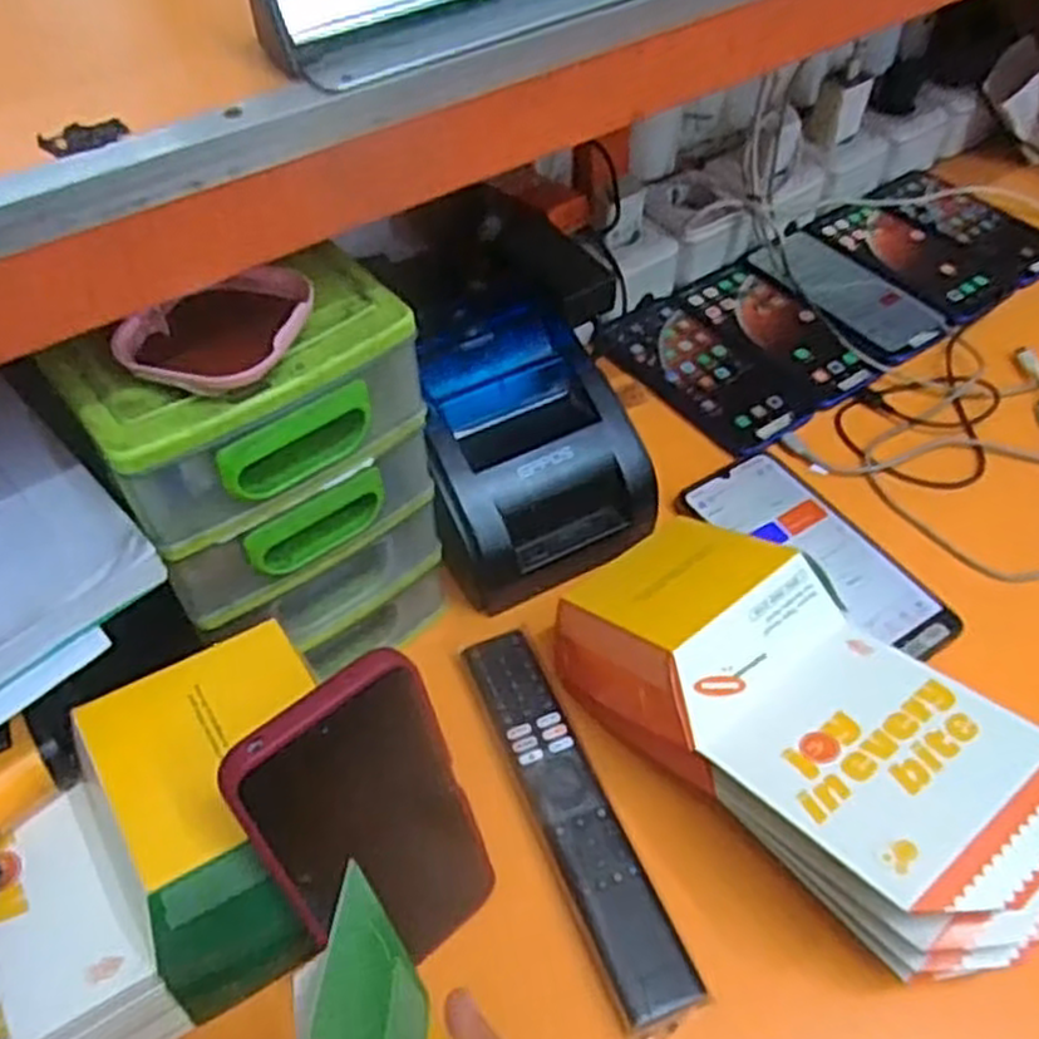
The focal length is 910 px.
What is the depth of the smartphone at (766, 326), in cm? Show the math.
Edge pixels: (706, 276), (859, 390)
Physical span across the view ≈ 14.2 cm
Apparent span = sqrt((859 - 706)^2 + (390 - 276)^2) = 191 px
Depth = focal length * physical span / apparent span = 910 * 14.2 / 191 = 67.7 cm
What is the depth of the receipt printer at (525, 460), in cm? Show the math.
Edge pixels: (460, 309), (592, 570)
Physical span across the view ≈ 17.2 cm
Apparent span = sqrt((592 - 460)^2 + (570 - 309)^2) = 292 px
Depth = focal length * physical span / apparent span = 910 * 17.2 / 292 = 53.6 cm
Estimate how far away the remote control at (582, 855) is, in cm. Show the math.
Edge pixels: (484, 641), (673, 1019)
Physical span across the view ≈ 21.5 cm
Apparent span = sqrt((673 - 484)^2 + (1019 - 641)^2) = 423 px
Depth = focal length * physical span / apparent span = 910 * 21.5 / 423 = 46.3 cm
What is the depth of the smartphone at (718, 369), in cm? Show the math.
Edge pixels: (625, 314), (780, 435)
Physical span across the view ≈ 14.1 cm
Apparent span = sqrt((780 - 625)^2 + (435 - 314)^2) = 197 px
Depth = focal length * physical span / apparent span = 910 * 14.1 / 197 = 65.1 cm
